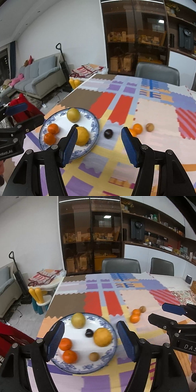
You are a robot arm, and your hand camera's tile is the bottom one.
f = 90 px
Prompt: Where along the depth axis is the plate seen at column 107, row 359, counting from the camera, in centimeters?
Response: 19.8

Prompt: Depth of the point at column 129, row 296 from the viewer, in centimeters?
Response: 46.5

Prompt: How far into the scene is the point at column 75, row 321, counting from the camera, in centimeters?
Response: 27.3

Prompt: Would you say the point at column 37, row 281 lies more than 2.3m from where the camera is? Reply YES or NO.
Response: NO

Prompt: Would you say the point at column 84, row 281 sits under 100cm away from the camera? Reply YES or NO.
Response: YES

